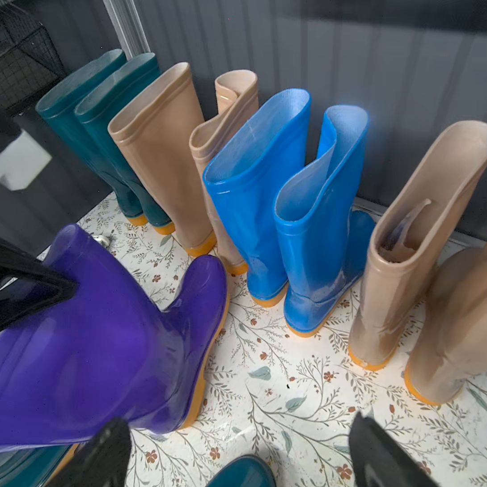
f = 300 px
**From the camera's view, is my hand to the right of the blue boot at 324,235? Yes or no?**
no

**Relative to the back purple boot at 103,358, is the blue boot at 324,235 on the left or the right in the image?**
right

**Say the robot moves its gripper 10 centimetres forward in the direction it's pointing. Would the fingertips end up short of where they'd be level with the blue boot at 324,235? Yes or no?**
yes

